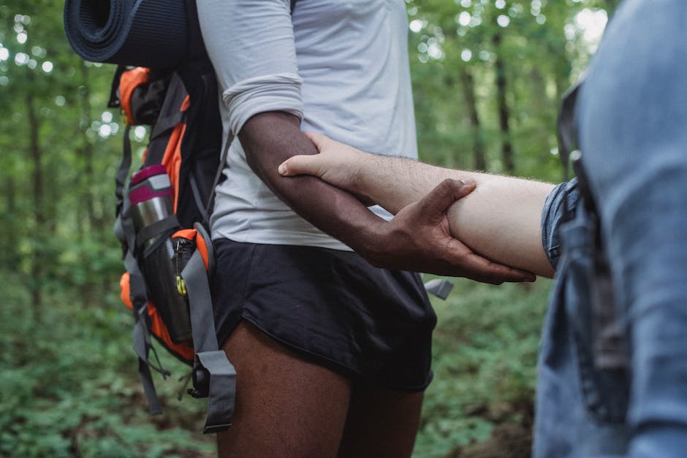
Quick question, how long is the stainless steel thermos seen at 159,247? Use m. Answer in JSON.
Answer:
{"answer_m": 0.25}
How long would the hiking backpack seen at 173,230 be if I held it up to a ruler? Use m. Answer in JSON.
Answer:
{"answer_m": 0.51}
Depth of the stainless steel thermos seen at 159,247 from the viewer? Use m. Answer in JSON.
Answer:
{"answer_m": 1.36}
